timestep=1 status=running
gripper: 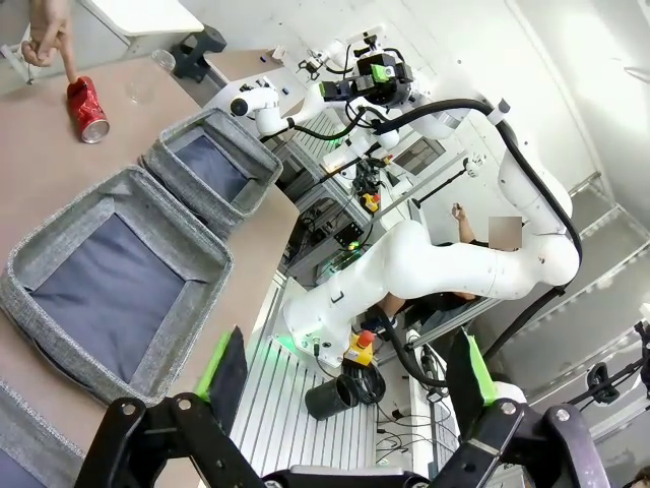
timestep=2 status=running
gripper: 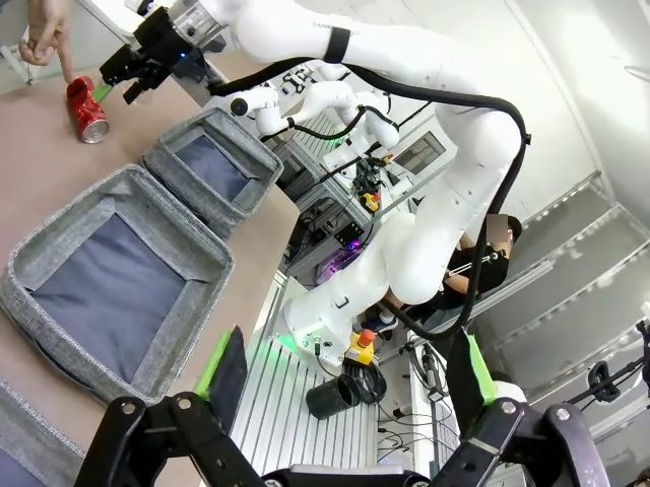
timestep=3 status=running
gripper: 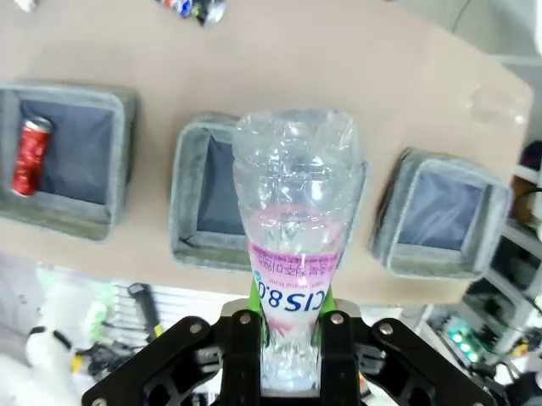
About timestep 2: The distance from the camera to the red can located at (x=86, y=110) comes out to 481 millimeters.
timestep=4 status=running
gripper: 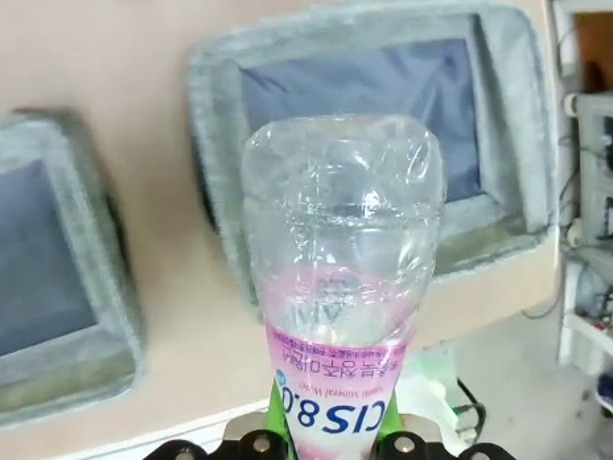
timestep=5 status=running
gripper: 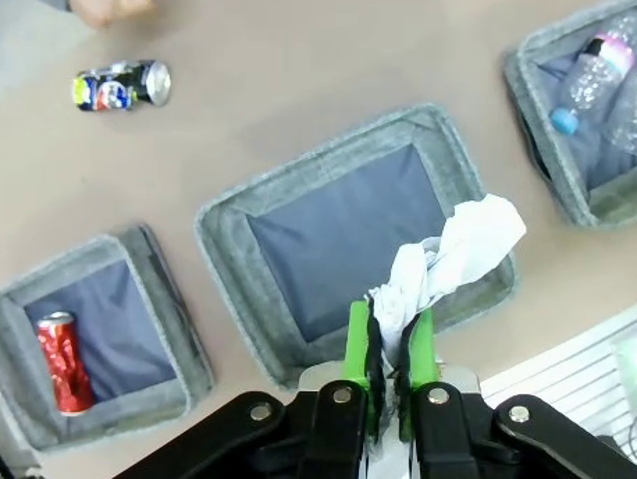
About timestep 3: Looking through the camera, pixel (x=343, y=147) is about 101 millimeters away.
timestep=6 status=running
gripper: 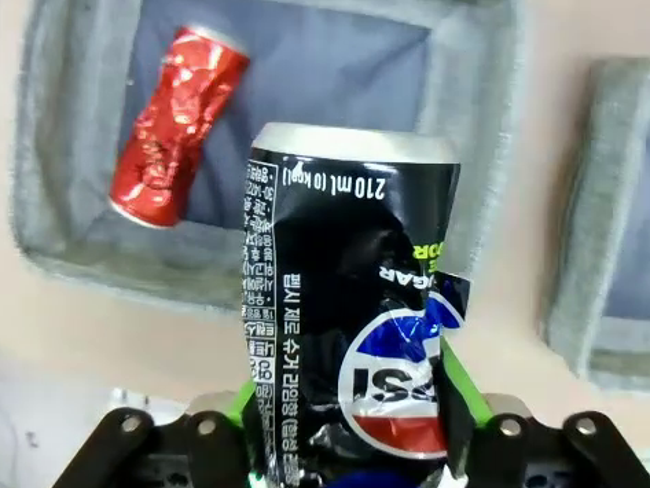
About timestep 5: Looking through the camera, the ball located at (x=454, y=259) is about 139 millimeters away.
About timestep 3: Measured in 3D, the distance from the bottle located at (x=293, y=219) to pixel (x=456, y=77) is 584 millimeters.
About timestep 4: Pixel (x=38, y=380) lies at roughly 387 millimeters from the camera.
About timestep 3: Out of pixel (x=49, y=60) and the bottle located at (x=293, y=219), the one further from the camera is pixel (x=49, y=60).
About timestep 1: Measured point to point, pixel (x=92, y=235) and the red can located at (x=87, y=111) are 222 millimeters apart.
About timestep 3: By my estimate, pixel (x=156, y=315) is 727 millimeters from the camera.
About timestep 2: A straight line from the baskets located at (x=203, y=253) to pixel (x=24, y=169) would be 311 millimeters long.
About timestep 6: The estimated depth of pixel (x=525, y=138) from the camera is 327 millimeters.
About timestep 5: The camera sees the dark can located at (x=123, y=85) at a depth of 536 millimeters.
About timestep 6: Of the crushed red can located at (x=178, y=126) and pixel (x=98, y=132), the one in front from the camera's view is the crushed red can located at (x=178, y=126).
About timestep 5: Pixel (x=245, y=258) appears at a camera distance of 576 millimeters.
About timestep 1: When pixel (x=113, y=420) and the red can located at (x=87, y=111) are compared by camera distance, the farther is the red can located at (x=87, y=111).
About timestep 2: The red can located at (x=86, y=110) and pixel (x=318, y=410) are 773 millimeters apart.
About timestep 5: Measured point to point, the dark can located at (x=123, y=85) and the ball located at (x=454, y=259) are 510 millimeters apart.
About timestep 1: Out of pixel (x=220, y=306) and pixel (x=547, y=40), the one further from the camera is pixel (x=547, y=40).
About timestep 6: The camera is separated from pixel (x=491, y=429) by 100 millimeters.
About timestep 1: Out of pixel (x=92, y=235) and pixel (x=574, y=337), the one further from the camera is pixel (x=574, y=337).
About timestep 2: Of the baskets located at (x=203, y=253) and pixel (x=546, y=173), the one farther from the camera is pixel (x=546, y=173).
